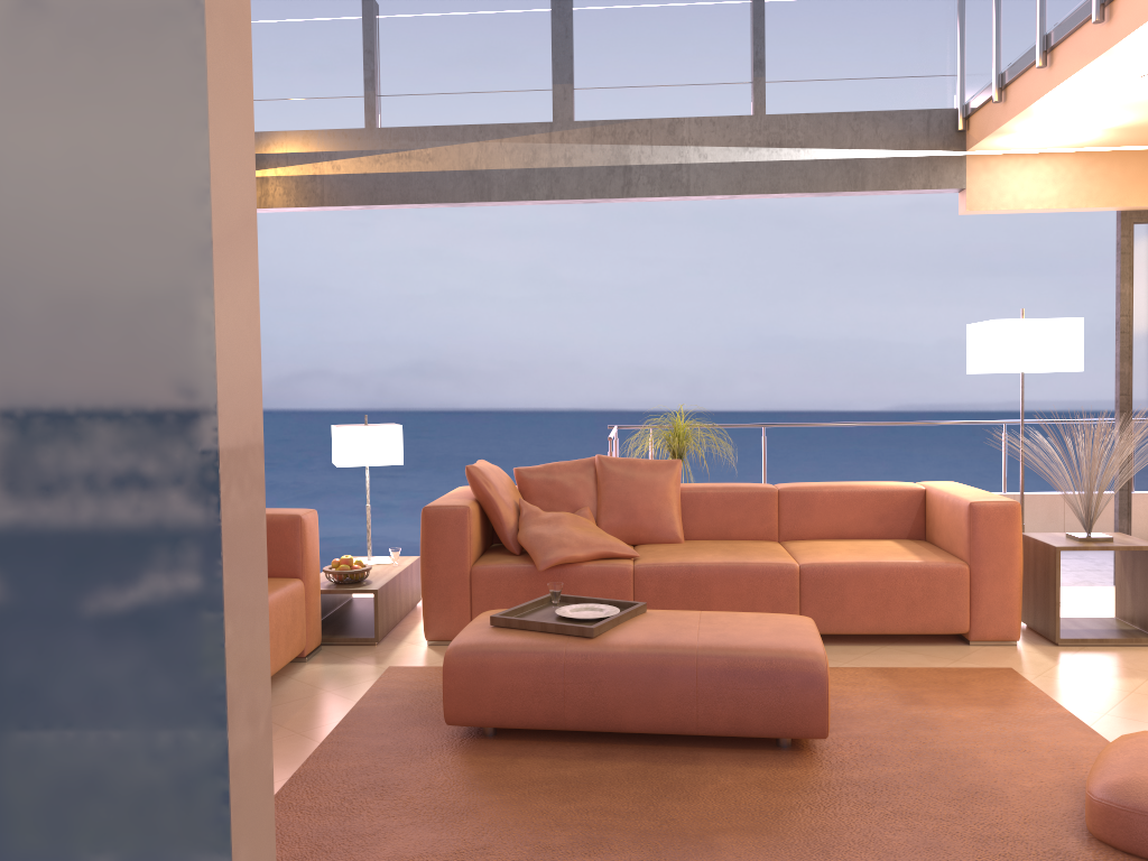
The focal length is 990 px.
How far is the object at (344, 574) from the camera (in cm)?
486.2
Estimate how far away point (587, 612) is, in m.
3.672
